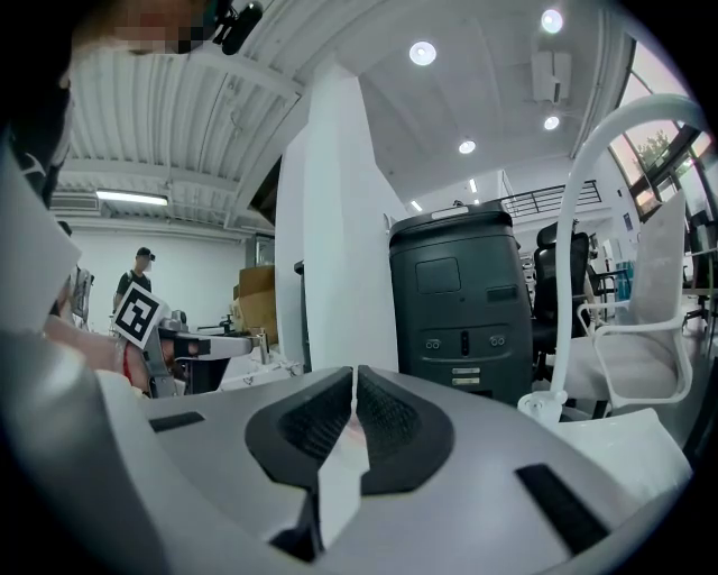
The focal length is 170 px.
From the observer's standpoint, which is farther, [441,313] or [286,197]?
[286,197]

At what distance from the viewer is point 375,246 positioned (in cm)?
59.0

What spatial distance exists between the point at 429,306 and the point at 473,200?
5.743 m

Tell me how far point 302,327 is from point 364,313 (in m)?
0.843

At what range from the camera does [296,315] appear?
128.7cm

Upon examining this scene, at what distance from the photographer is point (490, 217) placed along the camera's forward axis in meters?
0.501

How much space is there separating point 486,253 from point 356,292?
1.600ft

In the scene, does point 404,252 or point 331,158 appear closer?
point 331,158

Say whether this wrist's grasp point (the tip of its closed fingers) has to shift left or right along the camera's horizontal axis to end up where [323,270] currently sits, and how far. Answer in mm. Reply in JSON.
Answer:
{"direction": "left", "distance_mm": 104}

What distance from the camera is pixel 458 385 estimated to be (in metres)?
0.522

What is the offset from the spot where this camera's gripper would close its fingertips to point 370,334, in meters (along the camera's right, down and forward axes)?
(0.042, 0.093, 0.409)

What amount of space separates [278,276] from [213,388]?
1229 mm

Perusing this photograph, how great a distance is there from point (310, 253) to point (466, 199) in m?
5.919

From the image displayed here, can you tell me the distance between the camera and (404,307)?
0.655m

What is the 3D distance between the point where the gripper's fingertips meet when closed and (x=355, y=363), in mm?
390

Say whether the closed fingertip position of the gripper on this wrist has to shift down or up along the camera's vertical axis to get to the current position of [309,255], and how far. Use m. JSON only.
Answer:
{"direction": "up", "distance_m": 0.163}

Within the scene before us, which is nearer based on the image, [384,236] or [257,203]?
[384,236]

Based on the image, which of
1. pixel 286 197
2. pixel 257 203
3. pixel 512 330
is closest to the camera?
pixel 512 330

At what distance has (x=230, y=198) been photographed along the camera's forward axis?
2.169 metres

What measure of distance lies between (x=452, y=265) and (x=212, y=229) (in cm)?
378.8

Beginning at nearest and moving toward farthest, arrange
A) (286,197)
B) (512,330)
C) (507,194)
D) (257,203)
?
(512,330) < (286,197) < (257,203) < (507,194)

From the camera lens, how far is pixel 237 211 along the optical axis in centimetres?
239.6

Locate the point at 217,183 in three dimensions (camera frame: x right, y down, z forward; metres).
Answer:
(-2.073, -1.507, 1.803)

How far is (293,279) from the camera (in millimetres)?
1304

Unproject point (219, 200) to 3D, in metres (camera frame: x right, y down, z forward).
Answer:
(-2.358, -1.459, 2.186)

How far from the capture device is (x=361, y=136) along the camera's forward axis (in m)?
0.650

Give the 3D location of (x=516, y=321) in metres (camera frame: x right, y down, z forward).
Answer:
(0.550, 0.121, 0.463)
